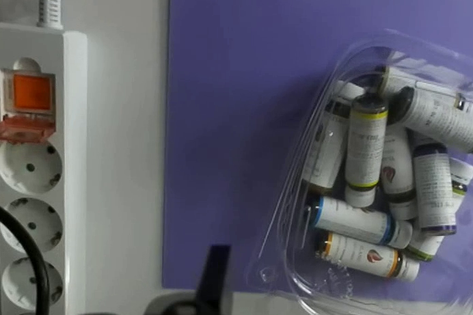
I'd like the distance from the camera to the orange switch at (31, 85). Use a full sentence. Along the camera's viewing axis, the orange switch at (31, 85) is 31.0 cm out.
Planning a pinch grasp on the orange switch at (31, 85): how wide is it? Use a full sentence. The width of the orange switch at (31, 85) is 2.2 cm.
